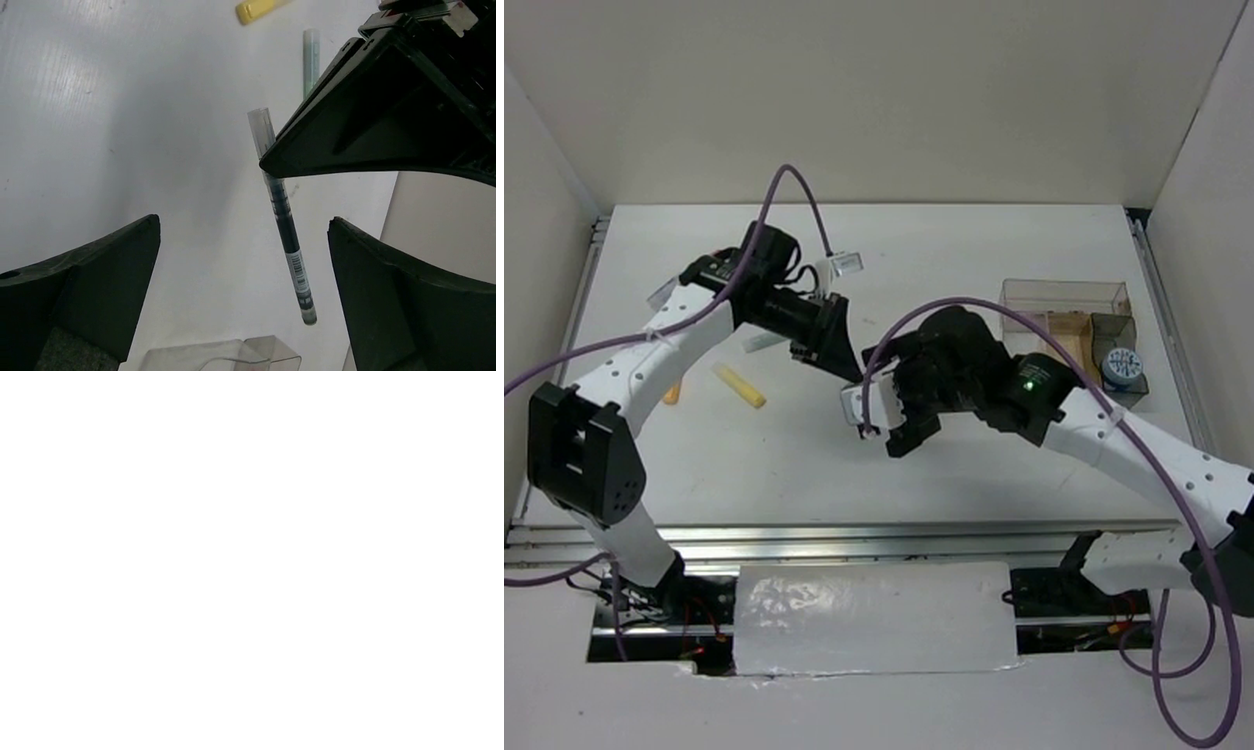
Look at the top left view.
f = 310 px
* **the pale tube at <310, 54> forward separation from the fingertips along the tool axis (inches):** 13.7
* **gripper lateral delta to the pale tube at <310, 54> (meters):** right 0.084
